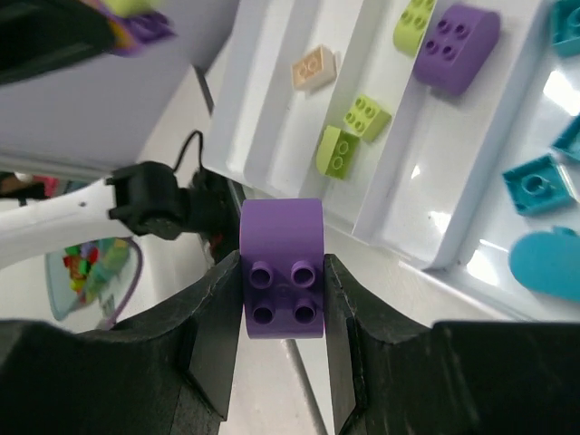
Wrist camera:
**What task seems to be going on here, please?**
Toy bricks appear to be being sorted by colour into the sections of a white tray.

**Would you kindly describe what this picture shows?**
A black gripper holds a purple toy brick above a white surface, beside a divided white tray containing yellow-green, beige, purple and teal bricks, with another gripper and a container of colourful pieces blurred at the left.

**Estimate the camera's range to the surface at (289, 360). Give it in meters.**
roughly 0.41m

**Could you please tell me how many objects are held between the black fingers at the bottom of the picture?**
Just one.

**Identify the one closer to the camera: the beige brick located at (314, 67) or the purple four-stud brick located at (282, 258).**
the purple four-stud brick

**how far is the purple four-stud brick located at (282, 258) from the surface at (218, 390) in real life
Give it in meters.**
roughly 0.05m

